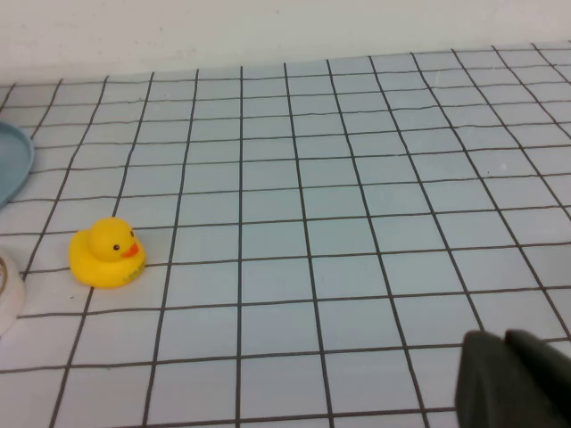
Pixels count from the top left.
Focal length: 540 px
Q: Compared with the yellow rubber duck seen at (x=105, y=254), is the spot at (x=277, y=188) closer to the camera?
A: no
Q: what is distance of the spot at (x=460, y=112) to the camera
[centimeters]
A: 44.1
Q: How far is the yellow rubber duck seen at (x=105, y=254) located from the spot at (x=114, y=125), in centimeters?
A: 17.2
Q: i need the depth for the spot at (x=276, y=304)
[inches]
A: 11.5
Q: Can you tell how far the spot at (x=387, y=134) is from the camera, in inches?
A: 16.5
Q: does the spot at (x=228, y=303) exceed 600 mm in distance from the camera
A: no
